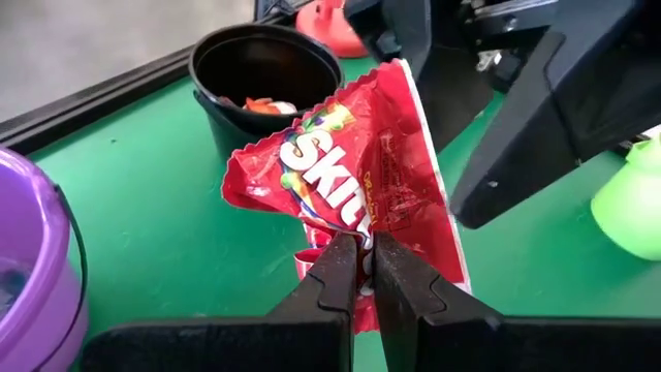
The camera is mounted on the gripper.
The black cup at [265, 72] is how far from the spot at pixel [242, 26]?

58 mm.

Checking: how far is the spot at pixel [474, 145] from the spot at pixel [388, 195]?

439 mm.

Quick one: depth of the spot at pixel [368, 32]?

176 mm.

